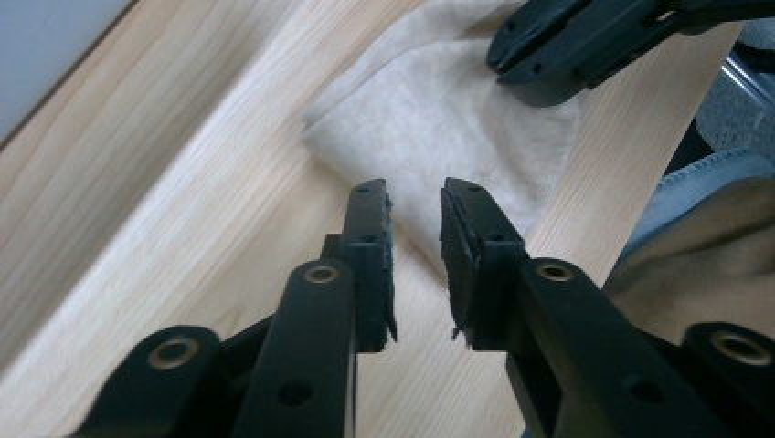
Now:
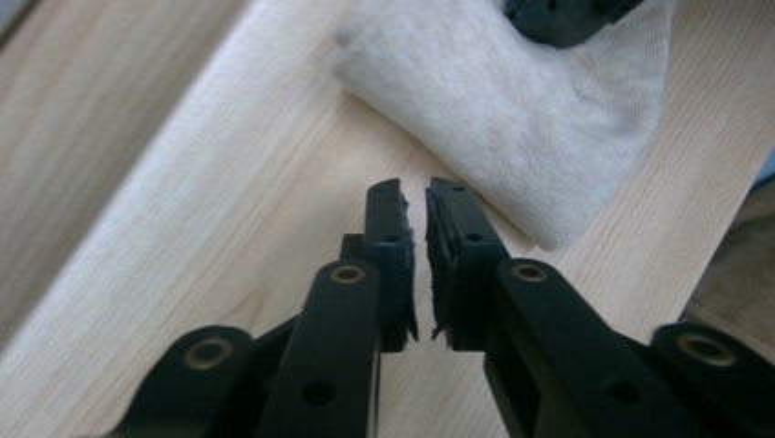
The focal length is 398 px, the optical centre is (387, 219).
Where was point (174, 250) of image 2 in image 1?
[167, 274]
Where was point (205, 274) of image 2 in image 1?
[192, 294]
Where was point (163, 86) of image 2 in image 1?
[165, 143]
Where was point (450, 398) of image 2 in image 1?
[390, 399]
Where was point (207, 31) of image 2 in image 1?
[203, 101]
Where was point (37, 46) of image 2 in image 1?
[66, 110]
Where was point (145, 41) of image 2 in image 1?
[152, 107]
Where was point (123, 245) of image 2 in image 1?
[125, 269]
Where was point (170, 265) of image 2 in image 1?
[163, 286]
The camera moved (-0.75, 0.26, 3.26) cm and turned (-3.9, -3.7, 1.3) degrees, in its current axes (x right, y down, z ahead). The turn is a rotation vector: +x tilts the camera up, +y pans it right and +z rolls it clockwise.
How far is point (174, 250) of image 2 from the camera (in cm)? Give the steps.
Match in image 1: (167, 274)
Lens distortion: small
Without the rotation = (167, 274) rotated by (3.9, 3.7, -1.3) degrees = (202, 250)
Parallax in x = 202 − 174 = 28 px
Pixels from centre = 202 − 387 = -185 px
Depth = (focal length × move right − pixels from centre × move ahead) ÷ parallax = (398 × (-0.75) − (-185) × 3.26) ÷ 28 = (-298.5 − (-603.1)) ÷ 28 = 304.6 ÷ 28 = 10.9 cm
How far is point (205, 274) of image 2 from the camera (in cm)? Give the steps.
Match in image 1: (192, 294)
Lens distortion: small
Without the rotation = (192, 294) rotated by (3.9, 3.7, -1.3) degrees = (226, 268)
Parallax in x = 226 − 205 = 21 px
Pixels from centre = 226 − 387 = -161 px
Depth = (focal length × move right − pixels from centre × move ahead) ÷ parallax = (398 × (-0.75) − (-161) × 3.26) ÷ 21 = (-298.5 − (-524.86)) ÷ 21 = 226.36 ÷ 21 = 10.8 cm
